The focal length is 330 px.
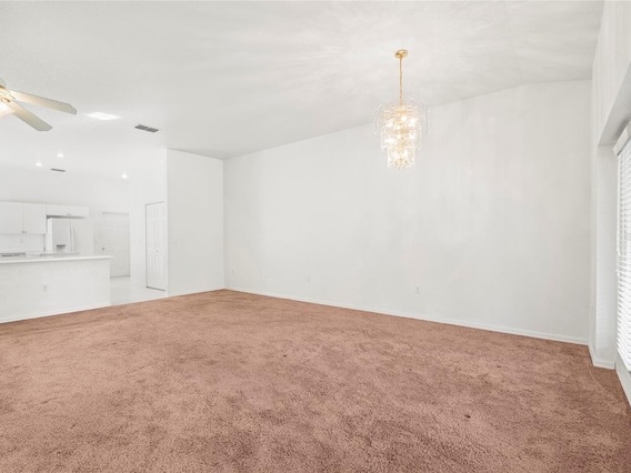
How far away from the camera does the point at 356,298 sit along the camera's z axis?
576 centimetres

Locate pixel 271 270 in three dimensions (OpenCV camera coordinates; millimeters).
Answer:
(-956, 734, 7067)

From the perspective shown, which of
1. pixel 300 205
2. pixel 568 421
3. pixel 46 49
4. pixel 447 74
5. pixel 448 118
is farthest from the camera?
pixel 300 205

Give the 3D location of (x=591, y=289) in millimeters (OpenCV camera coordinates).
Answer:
(3025, 580, 3661)

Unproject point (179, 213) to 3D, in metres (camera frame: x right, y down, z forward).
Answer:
(-3.00, -0.50, 7.14)

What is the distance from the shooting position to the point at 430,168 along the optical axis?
4.92 m

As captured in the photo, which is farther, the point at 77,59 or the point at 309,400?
the point at 77,59

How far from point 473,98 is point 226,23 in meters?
3.43

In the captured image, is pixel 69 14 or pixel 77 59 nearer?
pixel 69 14

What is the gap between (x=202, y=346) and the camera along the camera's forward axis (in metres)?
3.76

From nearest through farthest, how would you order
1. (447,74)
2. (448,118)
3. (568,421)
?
(568,421), (447,74), (448,118)

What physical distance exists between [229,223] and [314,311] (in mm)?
3516

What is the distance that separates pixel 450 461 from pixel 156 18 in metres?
3.86

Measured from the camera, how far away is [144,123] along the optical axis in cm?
535

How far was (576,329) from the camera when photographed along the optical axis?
3.92 m

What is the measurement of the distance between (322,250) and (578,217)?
3780 mm

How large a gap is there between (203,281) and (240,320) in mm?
2976

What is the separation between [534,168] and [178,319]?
538 centimetres

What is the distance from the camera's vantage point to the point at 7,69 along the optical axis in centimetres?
345

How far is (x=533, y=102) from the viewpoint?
164 inches

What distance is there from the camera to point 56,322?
189 inches

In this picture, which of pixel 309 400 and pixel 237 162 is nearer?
pixel 309 400

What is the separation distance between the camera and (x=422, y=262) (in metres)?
4.99
